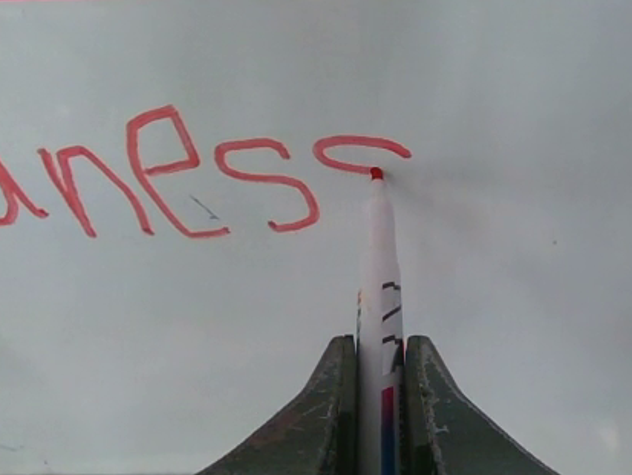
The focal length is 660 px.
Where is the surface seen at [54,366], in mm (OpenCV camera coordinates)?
(-101, 51, 271)

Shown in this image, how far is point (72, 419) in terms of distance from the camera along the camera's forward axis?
30.0cm

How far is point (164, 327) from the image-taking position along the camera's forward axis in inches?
9.59

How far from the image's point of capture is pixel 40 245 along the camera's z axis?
0.729 ft

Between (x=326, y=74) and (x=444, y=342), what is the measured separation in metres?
0.109

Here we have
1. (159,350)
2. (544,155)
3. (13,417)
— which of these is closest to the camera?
(544,155)

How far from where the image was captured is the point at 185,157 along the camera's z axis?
7.39 inches

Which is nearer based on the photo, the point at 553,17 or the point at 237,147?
the point at 553,17

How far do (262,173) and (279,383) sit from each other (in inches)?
4.05

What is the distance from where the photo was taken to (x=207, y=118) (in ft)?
0.582

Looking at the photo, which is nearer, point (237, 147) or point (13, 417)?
point (237, 147)

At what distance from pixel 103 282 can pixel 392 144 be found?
11.3 centimetres

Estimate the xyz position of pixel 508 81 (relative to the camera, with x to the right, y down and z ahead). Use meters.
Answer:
(0.047, -0.038, 0.157)

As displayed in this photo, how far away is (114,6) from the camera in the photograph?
160 millimetres

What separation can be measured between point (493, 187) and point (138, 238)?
109 mm

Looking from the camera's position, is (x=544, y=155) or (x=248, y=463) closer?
(x=248, y=463)

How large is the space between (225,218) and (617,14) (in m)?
0.120

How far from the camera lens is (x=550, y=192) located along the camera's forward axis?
0.177 m

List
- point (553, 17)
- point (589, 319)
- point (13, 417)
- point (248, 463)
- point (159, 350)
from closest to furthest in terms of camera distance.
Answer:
point (248, 463), point (553, 17), point (589, 319), point (159, 350), point (13, 417)

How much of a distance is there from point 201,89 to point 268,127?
1.9 centimetres

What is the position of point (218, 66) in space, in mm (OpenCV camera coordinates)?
(-23, -41, 166)

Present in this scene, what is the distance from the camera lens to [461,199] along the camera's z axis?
0.183 m

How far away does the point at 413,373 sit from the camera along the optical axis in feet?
0.365
